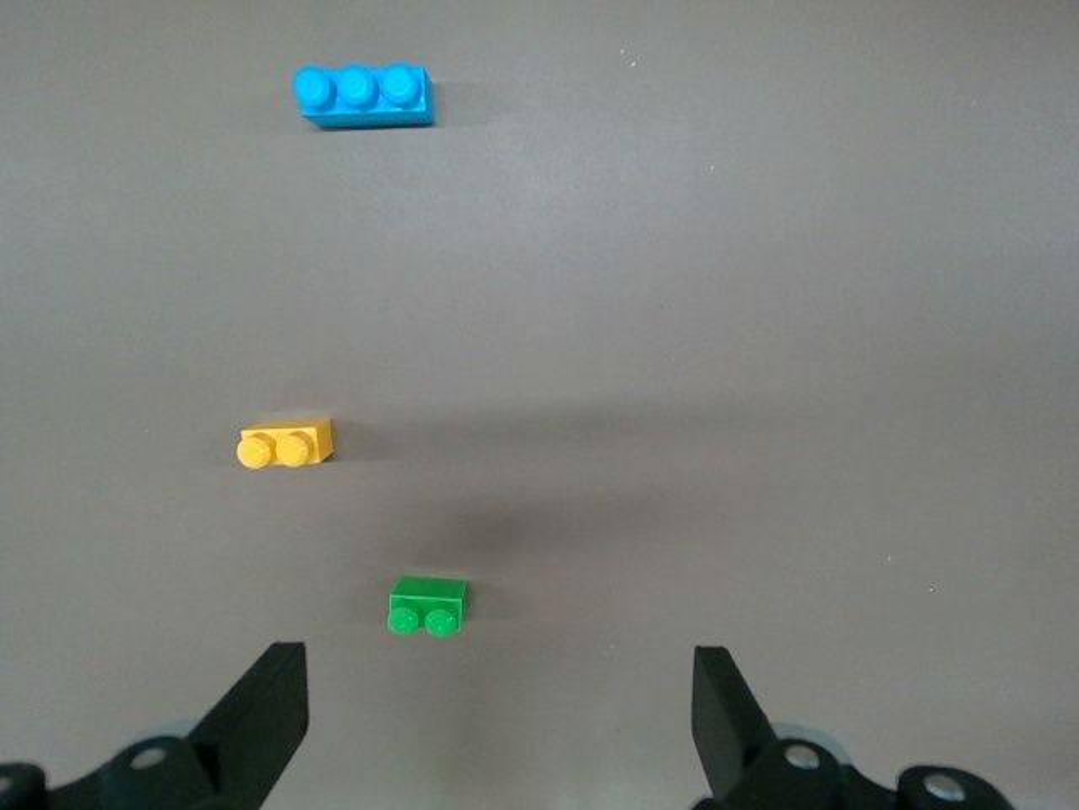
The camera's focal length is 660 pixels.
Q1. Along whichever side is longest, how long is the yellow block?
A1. 7.1 cm

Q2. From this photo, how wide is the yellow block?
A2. 3.5 cm

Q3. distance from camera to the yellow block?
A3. 52.4 cm

